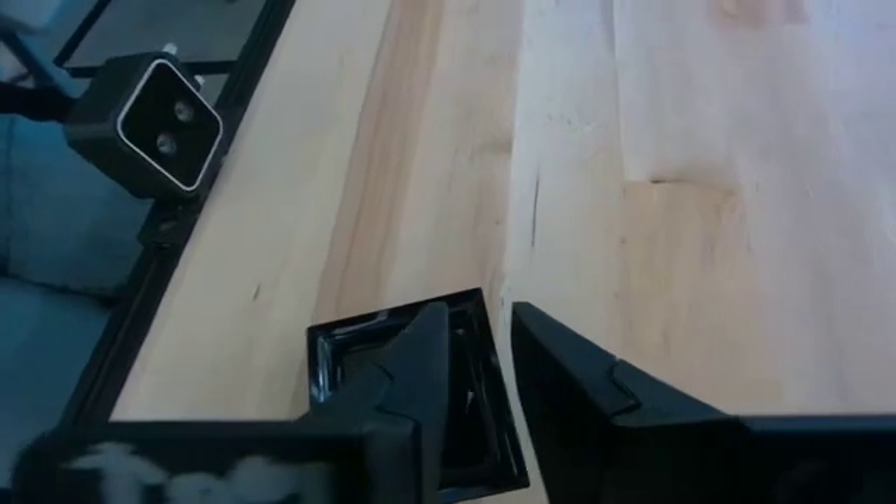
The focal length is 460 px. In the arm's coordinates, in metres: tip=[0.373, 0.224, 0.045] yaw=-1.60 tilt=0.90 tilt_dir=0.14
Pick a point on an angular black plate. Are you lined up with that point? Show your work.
Angular black plate: at (483, 466)
Spot straight below the gripper: (506, 372)
Offset right in the image: about -0.008 m
Offset up in the image: about -0.027 m
Image right, in the arm's axes = (cos(yaw), sin(yaw)) = (cos(-1.60), sin(-1.60)) = (-0.029, -1.000)
Image up, in the arm's axes = (-sin(yaw), cos(yaw)) = (1.000, -0.029)
Move = offset right * image right + offset up * image up = -0.008 * (-0.029, -1.000) + (-0.027) * (1.000, -0.029) = (-0.027, 0.009) m
Goal = tip + move = (0.373, 0.224) + (-0.027, 0.009) = (0.346, 0.233) m
Length of the move = sqrt((-0.027)^2 + 0.009^2) = 0.028 m
Lined up (within 0.02 m)? 0.028 >= 0.02, so no
